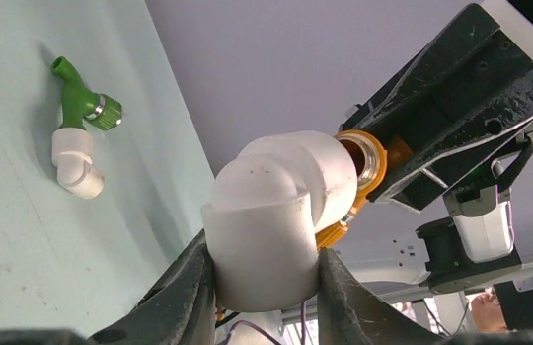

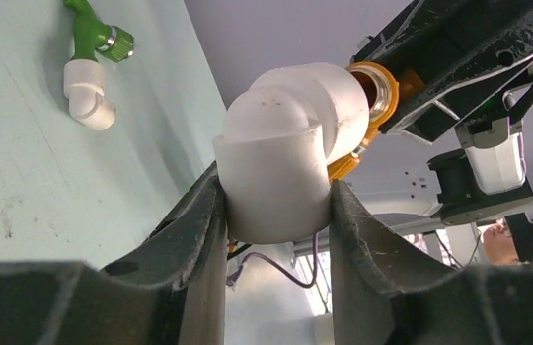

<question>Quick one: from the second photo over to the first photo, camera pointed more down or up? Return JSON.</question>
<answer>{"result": "up"}</answer>
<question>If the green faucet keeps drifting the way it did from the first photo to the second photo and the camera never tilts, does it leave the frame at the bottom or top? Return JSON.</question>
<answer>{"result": "top"}</answer>
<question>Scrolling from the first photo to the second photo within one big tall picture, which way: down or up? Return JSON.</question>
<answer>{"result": "down"}</answer>
